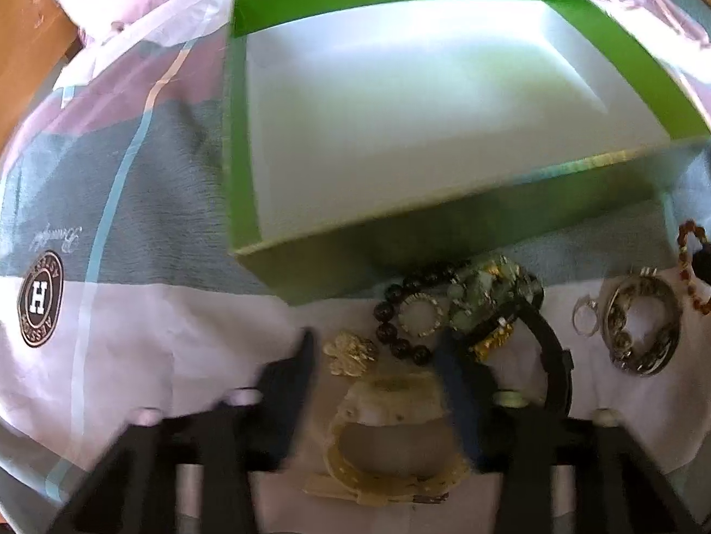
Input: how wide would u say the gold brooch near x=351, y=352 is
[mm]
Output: I'd put it at 23 mm.
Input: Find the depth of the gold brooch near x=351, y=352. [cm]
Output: That's 14.7 cm.
